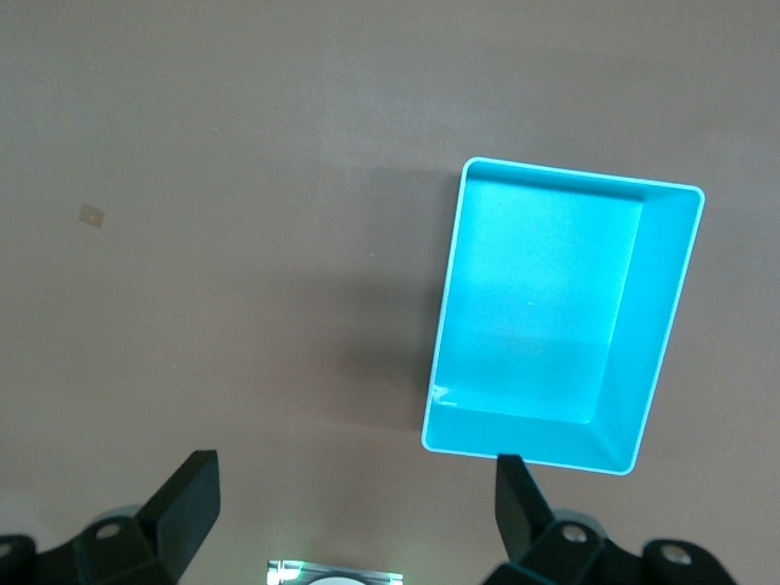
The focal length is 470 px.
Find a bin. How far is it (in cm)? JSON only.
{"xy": [556, 330], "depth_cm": 59.8}
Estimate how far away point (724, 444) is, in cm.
62.6
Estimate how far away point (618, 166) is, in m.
0.55
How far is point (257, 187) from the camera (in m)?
0.57
